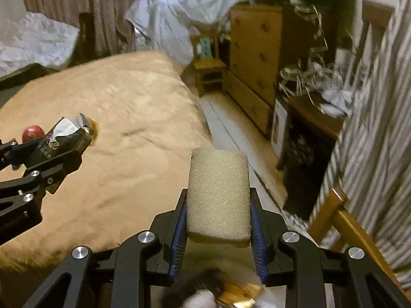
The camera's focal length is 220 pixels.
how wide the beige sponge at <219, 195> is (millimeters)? 30 millimeters.
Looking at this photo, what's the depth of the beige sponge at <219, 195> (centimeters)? 10.0 centimeters.
